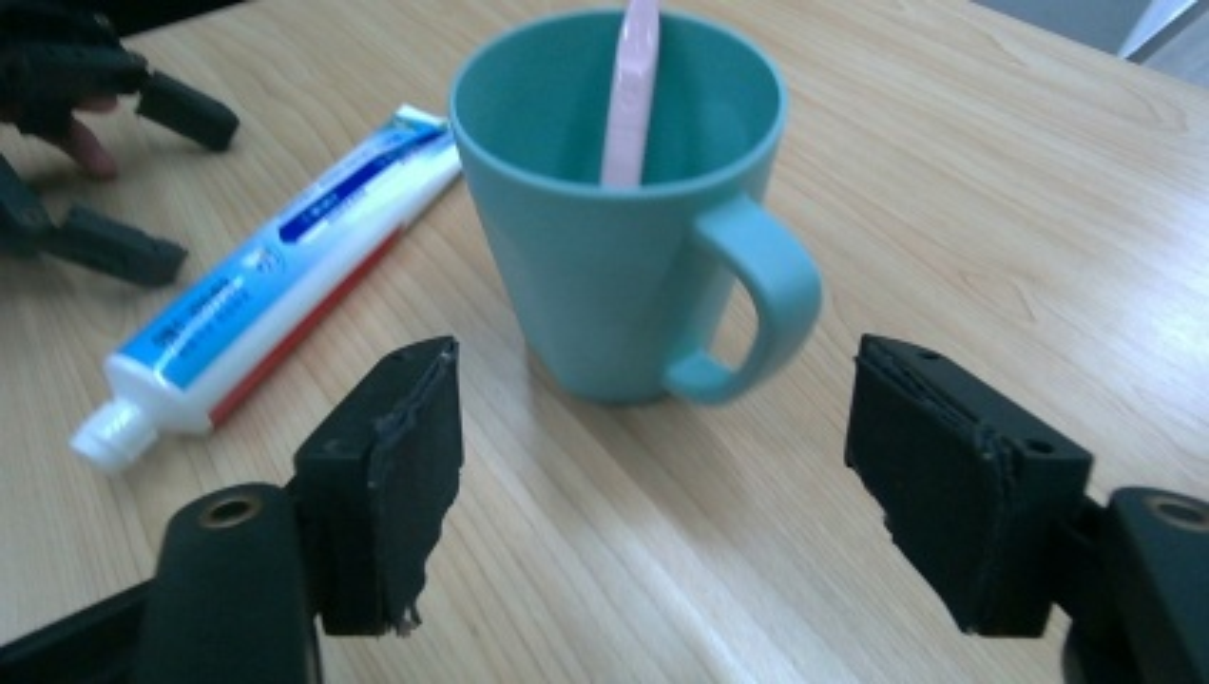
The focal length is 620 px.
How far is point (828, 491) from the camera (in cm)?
19.8
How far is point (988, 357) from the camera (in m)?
0.227
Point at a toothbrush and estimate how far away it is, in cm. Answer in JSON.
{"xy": [637, 64], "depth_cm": 18.0}
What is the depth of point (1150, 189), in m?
0.281
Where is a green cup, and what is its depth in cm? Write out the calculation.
Location: (623, 260)
Edge pixels: (487, 236), (765, 185)
Size in the image = √((765 − 487)² + (236 − 185)²) = 283 px
Physical size ≈ 7.5 cm
Depth = focal length × physical size ÷ size in the image = 620 × 7.5 ÷ 283 = 16.4 cm
